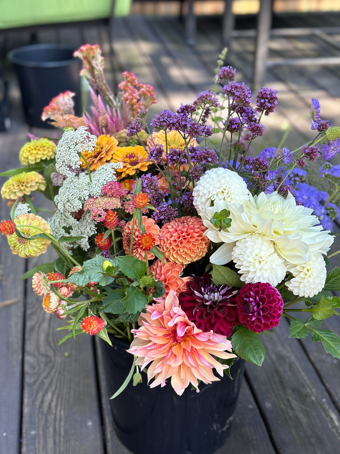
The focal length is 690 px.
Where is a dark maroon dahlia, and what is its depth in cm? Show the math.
Position in the image: (210, 305)
Endpoints: (186, 284), (233, 326)
Size in the image = √((233 − 186)² + (326 − 284)²) = 63 px
Real size ≈ 9.0 cm
Distance = focal length × real size ÷ size in the image = 690 × 9.0 ÷ 63 = 98.6 cm
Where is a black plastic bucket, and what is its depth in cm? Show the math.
Position in the image: (45, 77)
Endpoints: (42, 126), (47, 44)
Size in the image = √((47 − 42)² + (126 − 44)²) = 82 px
Real size ≈ 30.1 cm
Distance = focal length × real size ÷ size in the image = 690 × 30.1 ÷ 82 = 253.3 cm
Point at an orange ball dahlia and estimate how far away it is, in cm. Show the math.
Position in the image: (184, 239)
Endpoints: (162, 252), (205, 227)
Size in the image = √((205 − 162)² + (252 − 227)²) = 50 px
Real size ≈ 7.1 cm
Distance = focal length × real size ÷ size in the image = 690 × 7.1 ÷ 50 = 98.0 cm
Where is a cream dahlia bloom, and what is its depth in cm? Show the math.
Position in the image: (270, 226)
Endpoints: (203, 222), (333, 237)
Size in the image = √((333 − 203)² + (237 − 222)²) = 131 px
Real size ≈ 18.2 cm
Distance = focal length × real size ÷ size in the image = 690 × 18.2 ÷ 131 = 95.9 cm
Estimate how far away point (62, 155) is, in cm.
102.1
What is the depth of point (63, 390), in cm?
142.4
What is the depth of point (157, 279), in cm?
102.5
